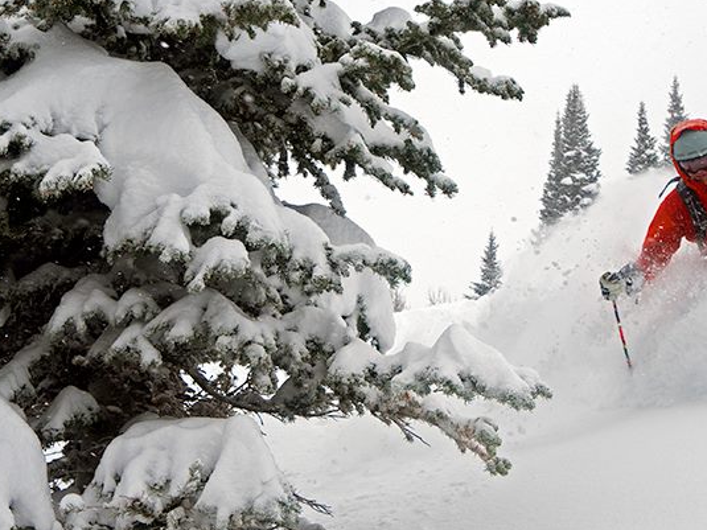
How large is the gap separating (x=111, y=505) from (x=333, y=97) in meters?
2.45

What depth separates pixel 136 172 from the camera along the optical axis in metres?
4.05

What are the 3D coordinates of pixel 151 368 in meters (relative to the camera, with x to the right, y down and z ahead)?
(-1.02, 0.55, 4.01)

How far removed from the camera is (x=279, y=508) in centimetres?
347

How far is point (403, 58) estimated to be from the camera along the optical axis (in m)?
4.77

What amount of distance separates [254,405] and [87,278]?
1.24 metres

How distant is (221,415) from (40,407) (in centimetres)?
114

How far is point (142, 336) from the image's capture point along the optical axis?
406cm

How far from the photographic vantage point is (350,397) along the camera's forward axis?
14.5 feet

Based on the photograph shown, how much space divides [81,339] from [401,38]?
107 inches

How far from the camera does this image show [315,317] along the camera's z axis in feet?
14.9

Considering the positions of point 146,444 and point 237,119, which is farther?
point 237,119

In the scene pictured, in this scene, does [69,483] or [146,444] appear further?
[69,483]

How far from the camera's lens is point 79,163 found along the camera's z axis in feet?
12.2

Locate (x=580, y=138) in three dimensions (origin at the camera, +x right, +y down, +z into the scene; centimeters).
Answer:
(1037, -564, 3371)

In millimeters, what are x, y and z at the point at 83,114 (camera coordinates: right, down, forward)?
(-1366, -761, 4187)

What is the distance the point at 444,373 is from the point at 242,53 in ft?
6.95

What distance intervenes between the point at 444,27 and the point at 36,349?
3189 mm

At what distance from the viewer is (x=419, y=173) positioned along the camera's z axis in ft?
17.0

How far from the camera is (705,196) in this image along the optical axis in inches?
382
